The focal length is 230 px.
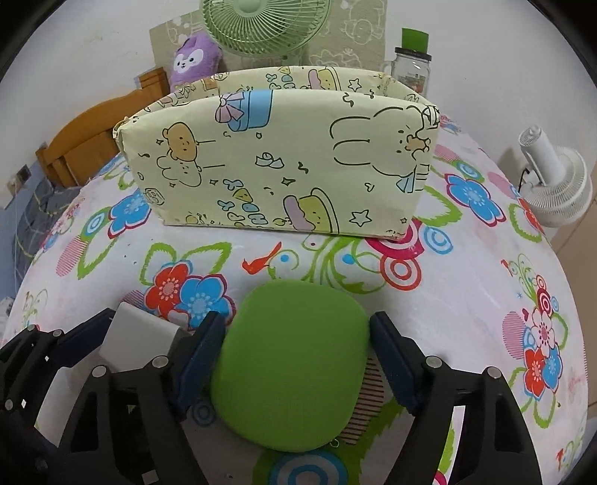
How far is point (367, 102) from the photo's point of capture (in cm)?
8.1

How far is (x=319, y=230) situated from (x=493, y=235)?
0.168 m

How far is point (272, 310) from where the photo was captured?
0.385 ft

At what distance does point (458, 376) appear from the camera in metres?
0.063

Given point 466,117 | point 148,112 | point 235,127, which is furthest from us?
point 466,117

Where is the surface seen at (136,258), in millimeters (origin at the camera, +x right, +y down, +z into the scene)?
(-134, 2, 157)

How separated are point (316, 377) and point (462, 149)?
1.258 ft

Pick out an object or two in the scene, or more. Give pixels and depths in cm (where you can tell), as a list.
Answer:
- green lid (415, 41)
- rounded green case (291, 364): 9.9 cm
- pale yellow cartoon-print box (283, 164): 11.3 cm
- table (466, 298): 12.2 cm
- white fan (552, 186)

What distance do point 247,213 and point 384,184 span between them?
0.285ft

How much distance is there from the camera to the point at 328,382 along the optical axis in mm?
95

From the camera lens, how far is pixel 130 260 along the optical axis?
156mm

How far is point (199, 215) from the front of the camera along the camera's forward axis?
6.09 inches

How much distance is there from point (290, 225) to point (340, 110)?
0.273 ft

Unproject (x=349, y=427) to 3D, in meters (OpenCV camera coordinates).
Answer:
(0.025, 0.083, 0.086)

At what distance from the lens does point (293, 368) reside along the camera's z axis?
98 millimetres

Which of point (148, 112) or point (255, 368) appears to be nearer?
point (255, 368)

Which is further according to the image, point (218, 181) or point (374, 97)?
point (218, 181)

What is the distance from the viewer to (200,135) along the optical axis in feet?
0.326
